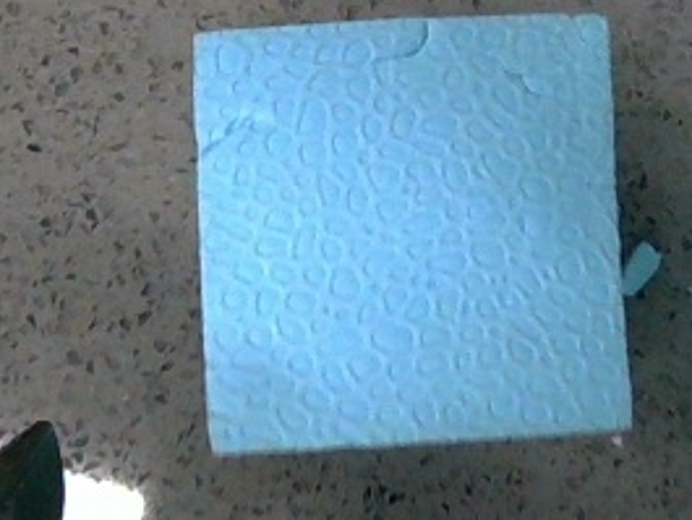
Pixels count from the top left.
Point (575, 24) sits 0.14 metres from the camera.
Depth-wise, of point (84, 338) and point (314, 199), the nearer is point (314, 199).
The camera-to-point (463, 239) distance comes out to 0.14 metres.
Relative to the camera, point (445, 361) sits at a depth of 0.14 metres.
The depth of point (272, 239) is 0.14 metres.
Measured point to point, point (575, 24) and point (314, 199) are 0.04 metres apart.
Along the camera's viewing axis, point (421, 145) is 0.14 metres out.
